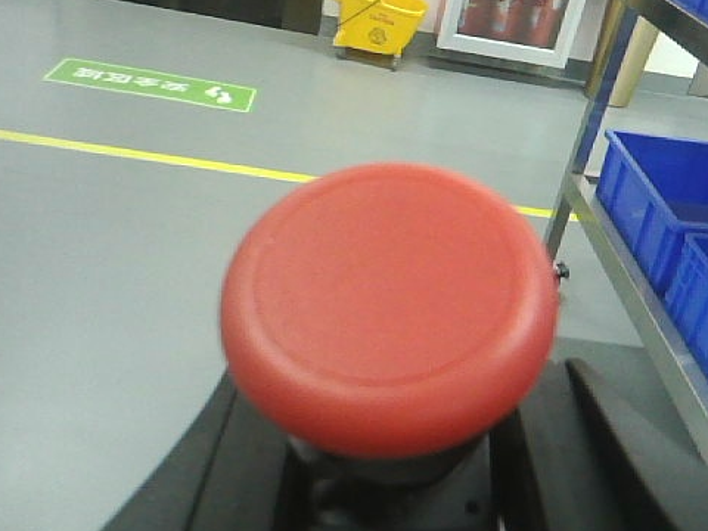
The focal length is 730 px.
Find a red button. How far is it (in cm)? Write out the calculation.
Pixel: (391, 291)
Opposite edges: (221, 310), (555, 310)
Apparent size = 555 − 221 = 334 px
True size ≈ 3.8 cm
Distance from the camera = focal length × true size ÷ apparent size = 730 × 3.8 ÷ 334 = 8.3 cm
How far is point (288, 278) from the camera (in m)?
0.085
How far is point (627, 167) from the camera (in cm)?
163.3
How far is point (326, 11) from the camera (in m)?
3.898
